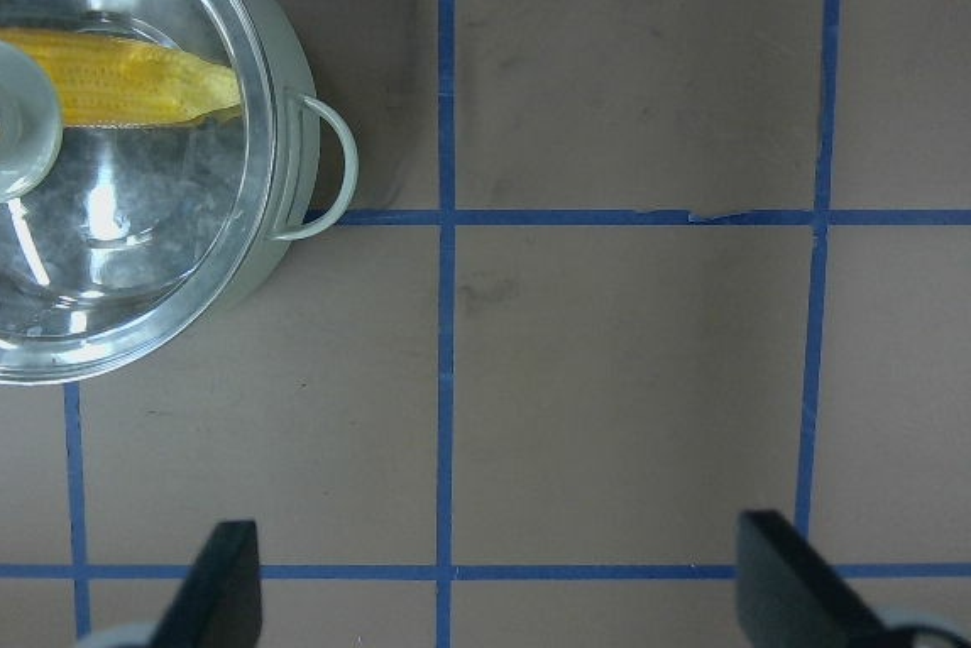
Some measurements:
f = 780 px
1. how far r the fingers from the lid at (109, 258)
Approximately 0.310 metres.
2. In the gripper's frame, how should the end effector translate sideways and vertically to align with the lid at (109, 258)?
0.181 metres left, 0.027 metres up.
